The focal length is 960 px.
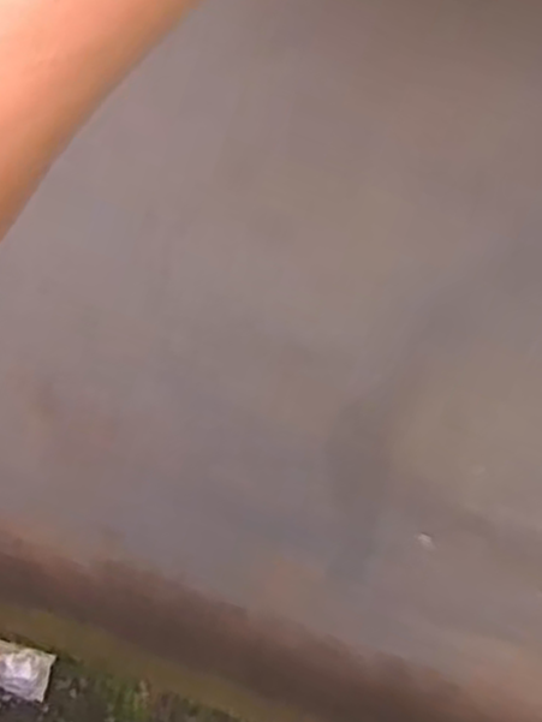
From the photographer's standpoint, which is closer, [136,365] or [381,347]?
[381,347]

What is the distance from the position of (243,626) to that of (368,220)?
0.732 meters

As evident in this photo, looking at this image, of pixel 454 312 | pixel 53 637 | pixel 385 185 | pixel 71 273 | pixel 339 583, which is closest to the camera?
pixel 385 185

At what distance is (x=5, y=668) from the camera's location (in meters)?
1.484

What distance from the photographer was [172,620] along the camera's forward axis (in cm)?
116.9

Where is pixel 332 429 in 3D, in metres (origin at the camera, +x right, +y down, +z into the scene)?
(0.045, 0.050, 0.704)

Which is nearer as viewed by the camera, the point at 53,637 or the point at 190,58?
the point at 190,58

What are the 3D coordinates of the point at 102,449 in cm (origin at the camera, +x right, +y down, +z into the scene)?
(-15.3, 8.1, 86.3)

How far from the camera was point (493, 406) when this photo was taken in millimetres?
632

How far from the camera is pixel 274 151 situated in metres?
0.491

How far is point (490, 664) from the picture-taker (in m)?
1.036

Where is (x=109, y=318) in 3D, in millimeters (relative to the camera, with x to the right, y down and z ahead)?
(-116, -30, 683)

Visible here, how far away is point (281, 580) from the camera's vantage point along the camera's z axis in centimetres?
99.2

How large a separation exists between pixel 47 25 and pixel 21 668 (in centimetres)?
139.0

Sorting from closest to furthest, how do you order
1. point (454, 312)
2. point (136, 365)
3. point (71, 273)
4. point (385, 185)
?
point (385, 185)
point (454, 312)
point (71, 273)
point (136, 365)

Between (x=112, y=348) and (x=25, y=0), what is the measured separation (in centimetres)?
46.3

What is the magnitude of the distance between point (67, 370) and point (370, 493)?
26.1 cm

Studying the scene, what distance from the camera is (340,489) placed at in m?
0.778

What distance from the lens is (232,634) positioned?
1.155 metres

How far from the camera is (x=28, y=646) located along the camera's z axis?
1523mm

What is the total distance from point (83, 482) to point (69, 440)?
0.074 meters

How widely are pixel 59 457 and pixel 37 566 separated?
359 mm
